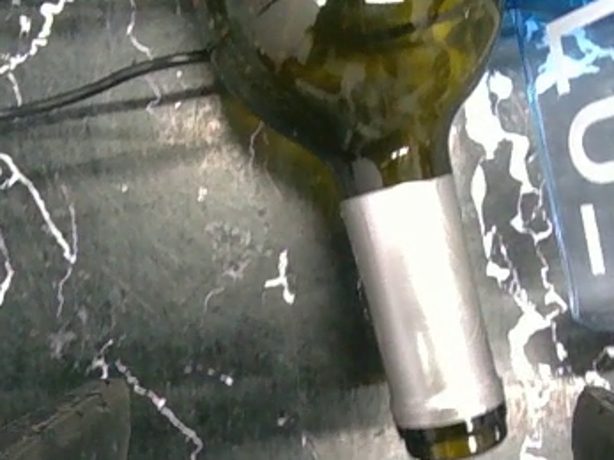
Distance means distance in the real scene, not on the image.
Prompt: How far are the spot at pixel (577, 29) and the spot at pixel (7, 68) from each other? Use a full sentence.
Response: A string stretched from the spot at pixel (577, 29) to the spot at pixel (7, 68) would measure 0.160 meters.

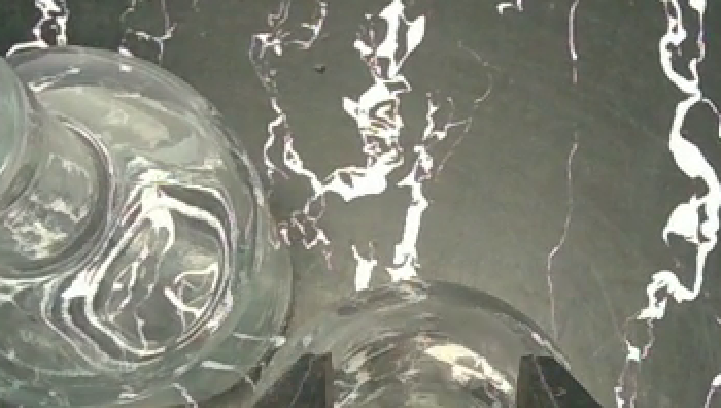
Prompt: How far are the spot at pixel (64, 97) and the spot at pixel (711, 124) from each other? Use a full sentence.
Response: A string stretched from the spot at pixel (64, 97) to the spot at pixel (711, 124) would measure 0.282 meters.

